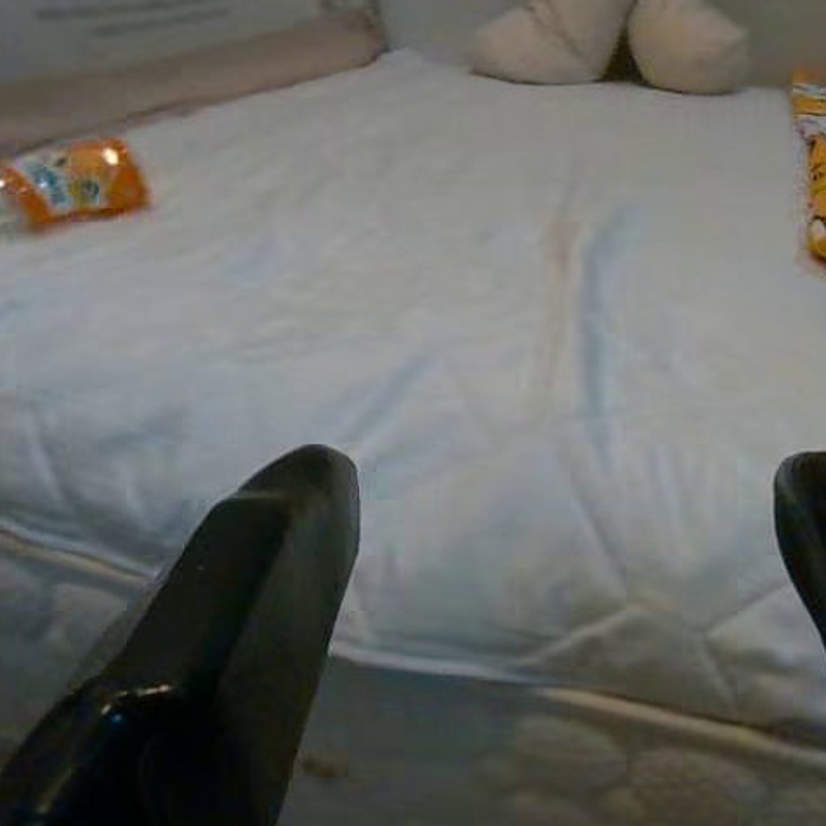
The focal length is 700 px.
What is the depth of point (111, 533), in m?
0.366
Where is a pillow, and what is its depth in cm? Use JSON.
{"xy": [544, 26], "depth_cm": 115.6}
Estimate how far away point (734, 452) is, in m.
0.359
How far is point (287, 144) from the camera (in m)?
0.794
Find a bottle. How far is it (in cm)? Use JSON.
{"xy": [89, 177], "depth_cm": 54.6}
